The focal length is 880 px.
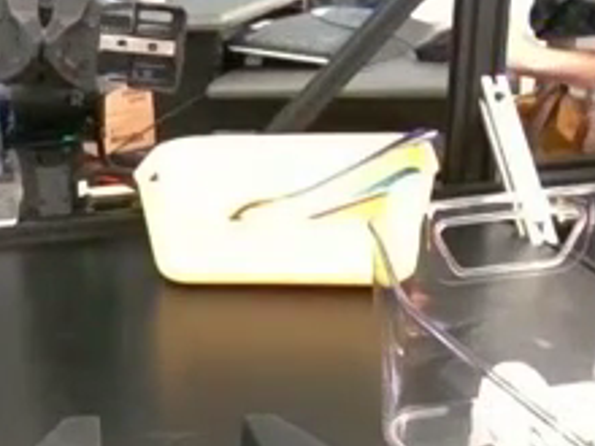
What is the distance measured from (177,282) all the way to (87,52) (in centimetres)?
17.3

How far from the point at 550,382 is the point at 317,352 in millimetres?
122

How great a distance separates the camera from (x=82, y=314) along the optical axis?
0.57 metres

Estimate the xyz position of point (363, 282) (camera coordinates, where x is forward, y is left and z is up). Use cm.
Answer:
(60.3, -4.0, -4.0)

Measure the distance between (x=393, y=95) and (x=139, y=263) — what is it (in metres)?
0.47

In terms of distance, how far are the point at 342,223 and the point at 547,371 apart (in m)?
0.15

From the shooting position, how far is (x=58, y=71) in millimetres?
527

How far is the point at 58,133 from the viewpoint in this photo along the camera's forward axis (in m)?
0.70

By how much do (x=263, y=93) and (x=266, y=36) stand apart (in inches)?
5.60

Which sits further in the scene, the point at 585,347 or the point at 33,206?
the point at 33,206

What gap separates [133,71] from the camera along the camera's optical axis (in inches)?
22.97

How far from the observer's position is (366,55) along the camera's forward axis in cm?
75.7

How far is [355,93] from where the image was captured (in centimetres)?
104.9

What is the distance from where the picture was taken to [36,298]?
0.59 metres

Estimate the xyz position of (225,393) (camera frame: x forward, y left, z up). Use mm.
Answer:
(472, 39, -92)

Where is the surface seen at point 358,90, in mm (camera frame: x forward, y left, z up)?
(1051, -61, 148)

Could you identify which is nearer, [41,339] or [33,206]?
[41,339]

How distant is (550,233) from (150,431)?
0.40 metres

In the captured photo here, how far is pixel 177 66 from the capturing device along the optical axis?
587 mm

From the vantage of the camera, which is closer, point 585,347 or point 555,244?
point 585,347

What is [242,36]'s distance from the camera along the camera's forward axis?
116.2cm
